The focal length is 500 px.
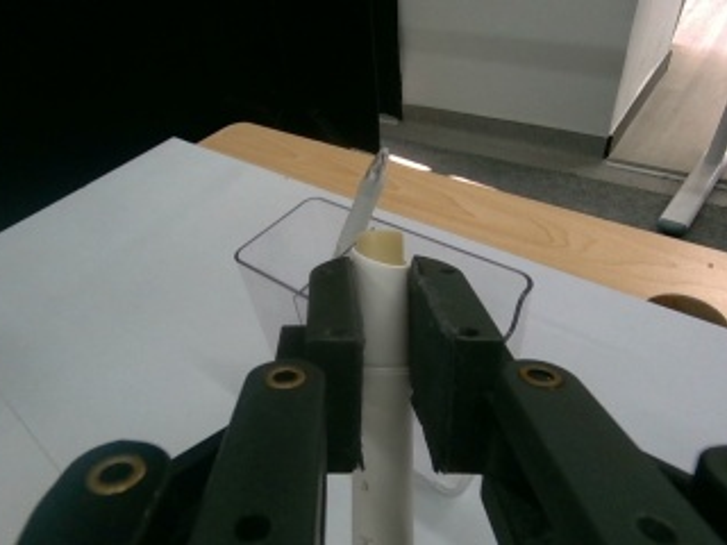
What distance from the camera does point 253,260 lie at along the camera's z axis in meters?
0.247

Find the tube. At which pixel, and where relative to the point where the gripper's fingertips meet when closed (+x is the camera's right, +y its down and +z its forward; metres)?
[385,266], offset (0.001, -0.007, -0.020)

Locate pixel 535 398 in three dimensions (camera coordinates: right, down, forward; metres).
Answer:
(0.022, 0.016, 0.066)

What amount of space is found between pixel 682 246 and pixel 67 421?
1.481 feet

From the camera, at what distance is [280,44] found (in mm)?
1411

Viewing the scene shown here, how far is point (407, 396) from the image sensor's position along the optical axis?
92 millimetres

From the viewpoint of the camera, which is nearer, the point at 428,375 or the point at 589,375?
the point at 428,375

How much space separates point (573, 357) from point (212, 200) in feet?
1.128

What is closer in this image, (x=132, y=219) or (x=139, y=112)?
(x=132, y=219)

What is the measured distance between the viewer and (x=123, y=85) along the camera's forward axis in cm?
99.6

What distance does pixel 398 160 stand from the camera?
1.764m

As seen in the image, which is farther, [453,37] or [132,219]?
[453,37]

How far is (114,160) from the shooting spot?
1.024 meters

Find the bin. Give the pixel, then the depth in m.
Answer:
(269, 298), 0.239 m

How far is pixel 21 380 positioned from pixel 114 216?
0.193 meters

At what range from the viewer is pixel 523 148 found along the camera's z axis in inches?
67.72

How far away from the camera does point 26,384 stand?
32.4 centimetres

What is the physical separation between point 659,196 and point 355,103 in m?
0.909

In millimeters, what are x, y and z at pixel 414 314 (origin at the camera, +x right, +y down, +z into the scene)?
(9, 8, 89)
